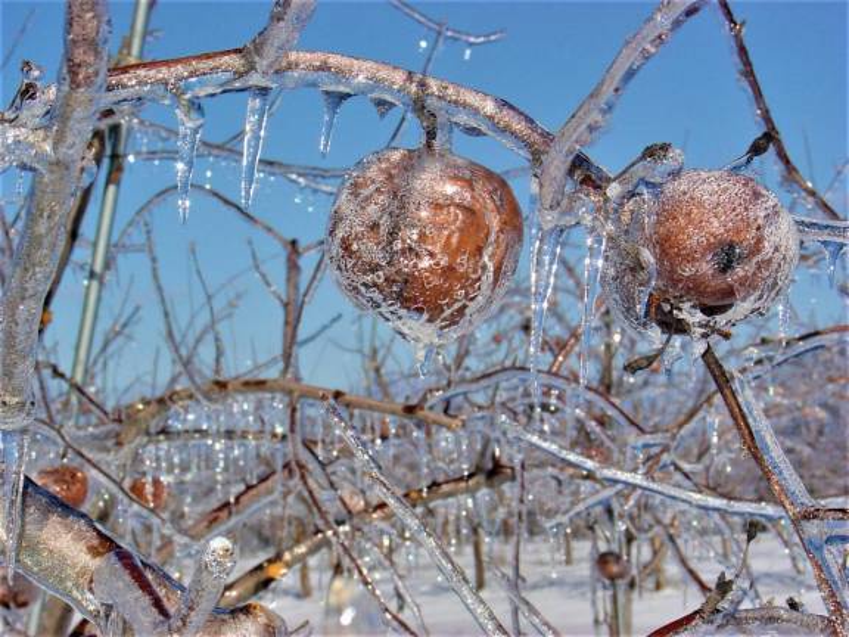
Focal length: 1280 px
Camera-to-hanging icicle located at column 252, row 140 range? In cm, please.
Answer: around 43 centimetres
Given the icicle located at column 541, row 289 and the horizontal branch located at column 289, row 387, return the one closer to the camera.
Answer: the icicle
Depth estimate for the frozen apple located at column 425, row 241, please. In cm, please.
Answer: around 43 centimetres
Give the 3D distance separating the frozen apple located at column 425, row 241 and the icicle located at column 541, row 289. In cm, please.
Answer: around 5 centimetres
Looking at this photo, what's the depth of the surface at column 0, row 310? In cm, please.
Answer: around 38 centimetres
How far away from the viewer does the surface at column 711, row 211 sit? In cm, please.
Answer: around 43 centimetres
